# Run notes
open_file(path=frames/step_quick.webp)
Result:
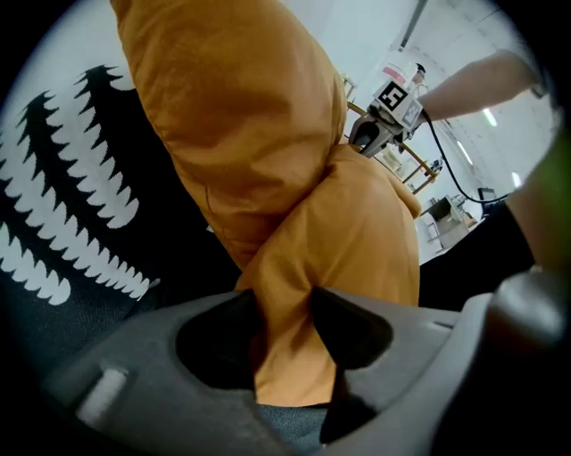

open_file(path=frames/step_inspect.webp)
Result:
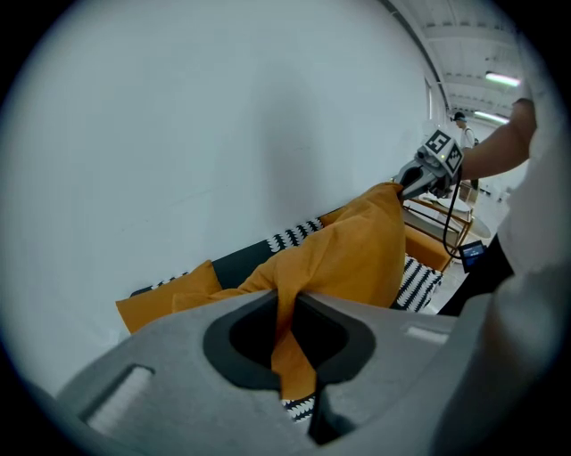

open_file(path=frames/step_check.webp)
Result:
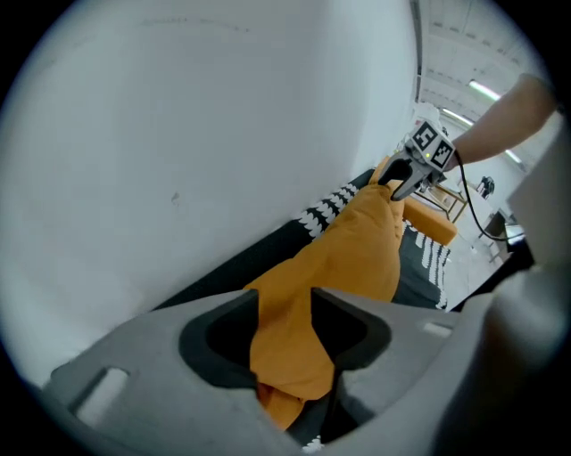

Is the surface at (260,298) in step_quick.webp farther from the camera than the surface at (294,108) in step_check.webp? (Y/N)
N.
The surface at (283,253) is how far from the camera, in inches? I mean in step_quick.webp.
Around 4.0in.
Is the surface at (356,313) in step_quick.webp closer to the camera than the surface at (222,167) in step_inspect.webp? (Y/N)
Y.
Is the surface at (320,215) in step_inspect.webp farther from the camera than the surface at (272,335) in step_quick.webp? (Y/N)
Y.
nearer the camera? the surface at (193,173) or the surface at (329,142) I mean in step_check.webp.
The surface at (193,173).
